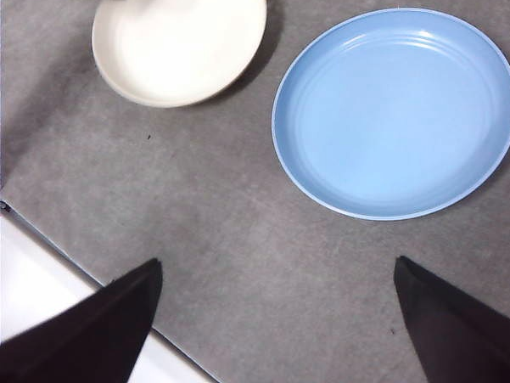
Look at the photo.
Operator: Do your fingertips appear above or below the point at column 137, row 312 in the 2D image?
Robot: Above
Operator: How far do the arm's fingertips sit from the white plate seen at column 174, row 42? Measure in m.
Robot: 0.397 meters
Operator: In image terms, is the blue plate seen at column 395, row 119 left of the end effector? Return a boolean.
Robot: False
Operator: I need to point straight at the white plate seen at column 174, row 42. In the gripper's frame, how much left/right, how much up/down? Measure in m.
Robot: Left 0.122 meters / up 0.057 meters
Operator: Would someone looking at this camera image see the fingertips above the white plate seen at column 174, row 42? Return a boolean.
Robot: False
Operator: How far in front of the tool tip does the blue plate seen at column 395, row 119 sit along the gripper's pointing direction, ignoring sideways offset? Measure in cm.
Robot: 23.0 centimeters
